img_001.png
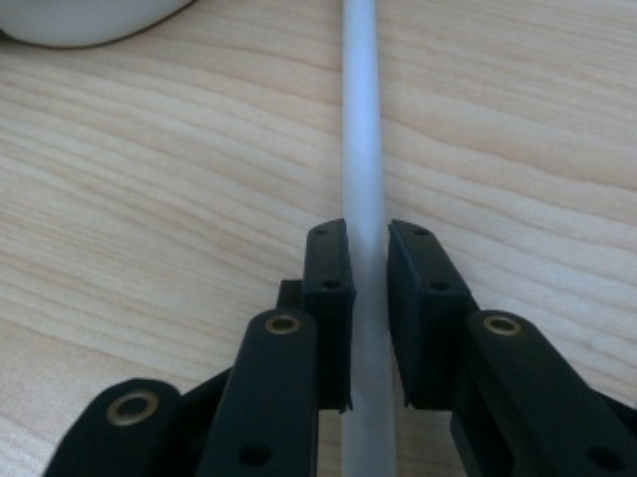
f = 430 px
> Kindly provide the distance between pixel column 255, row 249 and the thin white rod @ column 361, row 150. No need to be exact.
The distance is about 4 cm.
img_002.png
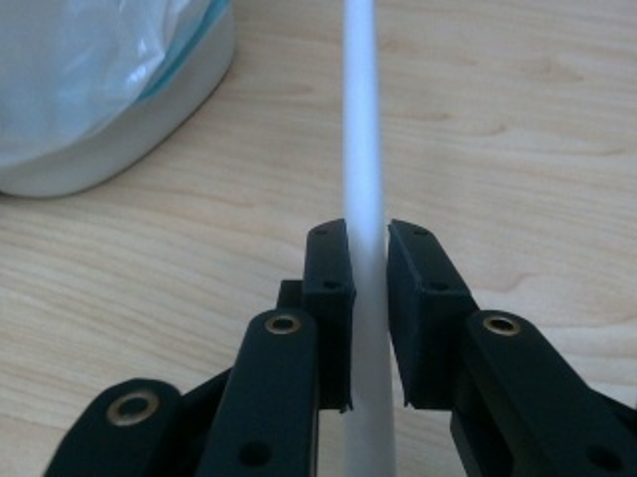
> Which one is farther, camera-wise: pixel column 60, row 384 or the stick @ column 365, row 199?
Pixel column 60, row 384 is farther.
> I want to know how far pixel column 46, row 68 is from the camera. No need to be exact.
I'd estimate 15 cm.
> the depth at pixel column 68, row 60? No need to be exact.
Its depth is about 16 cm.
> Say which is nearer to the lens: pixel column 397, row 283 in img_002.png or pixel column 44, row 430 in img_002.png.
Going with pixel column 397, row 283 in img_002.png.
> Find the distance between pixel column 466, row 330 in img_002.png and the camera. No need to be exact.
Roughly 7 cm from the viewpoint.
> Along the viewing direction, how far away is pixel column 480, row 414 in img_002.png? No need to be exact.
The camera is 7 cm from pixel column 480, row 414 in img_002.png.
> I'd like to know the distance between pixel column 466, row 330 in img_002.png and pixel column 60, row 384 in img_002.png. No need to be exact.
The distance is about 17 cm.
